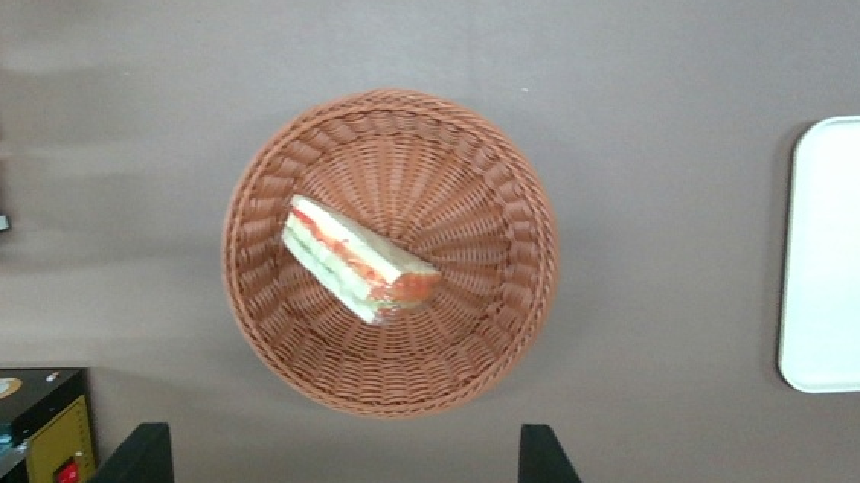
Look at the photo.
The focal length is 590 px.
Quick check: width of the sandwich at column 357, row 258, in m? 0.06m
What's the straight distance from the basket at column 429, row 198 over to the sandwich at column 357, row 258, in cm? 11cm
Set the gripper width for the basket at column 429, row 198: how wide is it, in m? 0.29m
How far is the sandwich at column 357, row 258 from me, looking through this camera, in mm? 464mm
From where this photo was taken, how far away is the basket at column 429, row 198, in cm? 54cm
